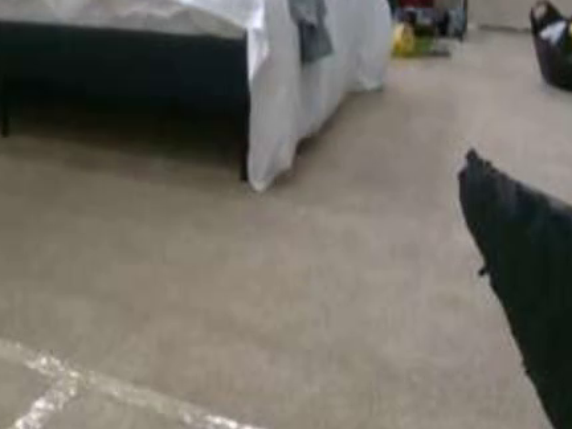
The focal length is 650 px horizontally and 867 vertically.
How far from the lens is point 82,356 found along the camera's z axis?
1.142m

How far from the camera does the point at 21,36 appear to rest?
2.207 metres

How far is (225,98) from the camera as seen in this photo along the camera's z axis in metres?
2.035

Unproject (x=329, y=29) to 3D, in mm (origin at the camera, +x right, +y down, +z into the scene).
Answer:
(139, -499, 2396)

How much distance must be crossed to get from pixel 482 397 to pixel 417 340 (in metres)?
0.166

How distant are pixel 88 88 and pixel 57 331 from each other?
44.75 inches

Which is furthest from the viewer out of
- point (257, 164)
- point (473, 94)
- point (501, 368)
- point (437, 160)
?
point (473, 94)

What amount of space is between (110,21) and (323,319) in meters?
1.175

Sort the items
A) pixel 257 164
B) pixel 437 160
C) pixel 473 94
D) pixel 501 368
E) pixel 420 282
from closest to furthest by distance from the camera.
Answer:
pixel 501 368
pixel 420 282
pixel 257 164
pixel 437 160
pixel 473 94

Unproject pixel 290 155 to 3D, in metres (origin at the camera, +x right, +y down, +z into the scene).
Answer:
(0.002, -0.137, 2.051)

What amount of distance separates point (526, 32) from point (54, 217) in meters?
4.700

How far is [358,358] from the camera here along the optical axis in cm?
124.7

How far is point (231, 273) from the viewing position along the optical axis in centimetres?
149.4

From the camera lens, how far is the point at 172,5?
1.994 meters

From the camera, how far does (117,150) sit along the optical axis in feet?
7.330

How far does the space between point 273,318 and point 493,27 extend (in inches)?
191.72

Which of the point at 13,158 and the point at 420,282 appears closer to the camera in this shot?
the point at 420,282

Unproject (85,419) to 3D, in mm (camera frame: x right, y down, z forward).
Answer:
(-323, 249, 1001)

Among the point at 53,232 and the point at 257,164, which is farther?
the point at 257,164

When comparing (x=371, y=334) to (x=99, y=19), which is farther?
(x=99, y=19)

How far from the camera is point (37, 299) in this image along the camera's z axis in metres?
1.300

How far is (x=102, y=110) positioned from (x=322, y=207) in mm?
1267

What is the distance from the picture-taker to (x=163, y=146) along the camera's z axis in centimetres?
233.3
